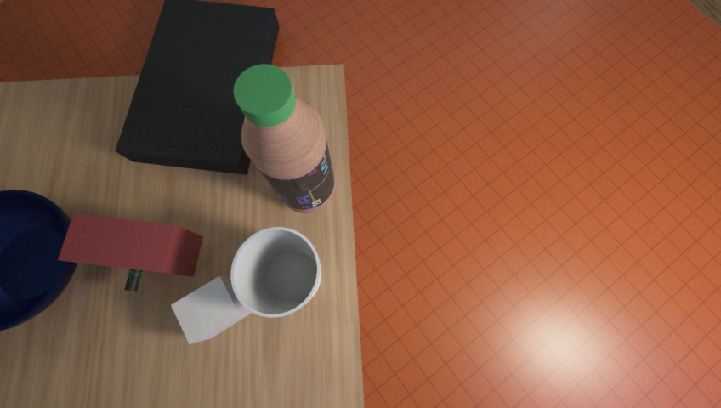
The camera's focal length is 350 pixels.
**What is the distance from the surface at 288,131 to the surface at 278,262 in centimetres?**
15

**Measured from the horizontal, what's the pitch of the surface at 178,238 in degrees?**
90

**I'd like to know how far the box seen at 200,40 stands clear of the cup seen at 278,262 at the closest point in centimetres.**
8

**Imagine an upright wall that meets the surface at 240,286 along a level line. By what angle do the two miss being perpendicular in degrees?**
85

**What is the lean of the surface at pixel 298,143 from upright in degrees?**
24

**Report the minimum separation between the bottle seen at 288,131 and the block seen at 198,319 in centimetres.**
8

